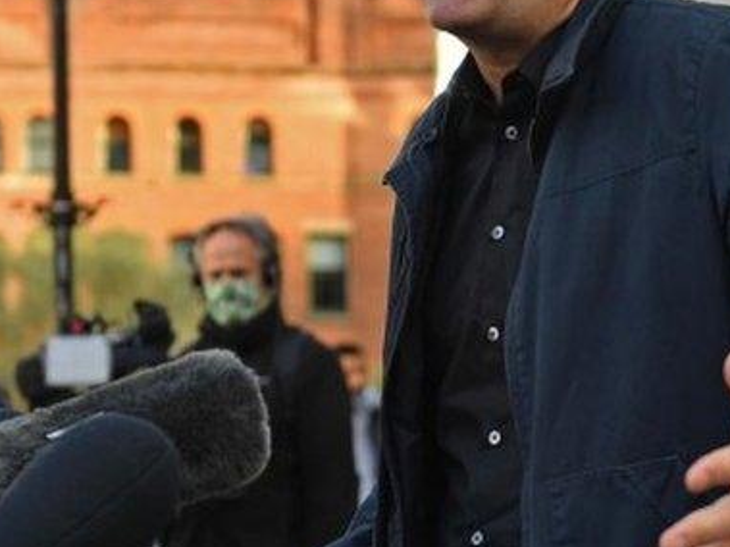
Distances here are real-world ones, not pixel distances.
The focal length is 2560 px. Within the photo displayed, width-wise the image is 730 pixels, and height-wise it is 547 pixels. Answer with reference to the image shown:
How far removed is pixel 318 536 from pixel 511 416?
4.78 metres

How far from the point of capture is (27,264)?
62204mm

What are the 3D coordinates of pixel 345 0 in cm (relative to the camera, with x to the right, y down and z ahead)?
(-54, -762, 7156)

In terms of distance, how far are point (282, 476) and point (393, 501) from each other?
4625mm

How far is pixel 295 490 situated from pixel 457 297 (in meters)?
4.71

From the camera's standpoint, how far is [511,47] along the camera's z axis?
138 inches

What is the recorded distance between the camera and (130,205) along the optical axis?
70859 millimetres

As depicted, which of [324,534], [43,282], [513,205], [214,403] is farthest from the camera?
[43,282]

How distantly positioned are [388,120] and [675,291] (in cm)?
6897

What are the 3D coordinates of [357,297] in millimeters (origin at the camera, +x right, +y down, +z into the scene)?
(-212, 662, 70651)

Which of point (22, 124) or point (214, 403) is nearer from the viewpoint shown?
point (214, 403)

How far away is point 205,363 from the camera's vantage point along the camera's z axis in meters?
2.90

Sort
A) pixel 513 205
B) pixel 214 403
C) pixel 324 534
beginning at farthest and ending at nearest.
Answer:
1. pixel 324 534
2. pixel 513 205
3. pixel 214 403

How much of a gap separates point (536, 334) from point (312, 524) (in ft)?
16.4

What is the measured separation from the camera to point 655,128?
10.5 ft

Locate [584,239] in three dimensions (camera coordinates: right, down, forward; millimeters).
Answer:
(272, -42, 3173)

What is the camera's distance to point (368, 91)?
234ft

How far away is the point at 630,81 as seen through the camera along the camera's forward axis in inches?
129

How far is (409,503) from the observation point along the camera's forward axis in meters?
3.50

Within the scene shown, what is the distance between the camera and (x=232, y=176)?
71653 millimetres

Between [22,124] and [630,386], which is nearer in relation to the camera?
[630,386]

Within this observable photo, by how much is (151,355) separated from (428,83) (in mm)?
60580

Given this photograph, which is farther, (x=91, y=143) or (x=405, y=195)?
(x=91, y=143)
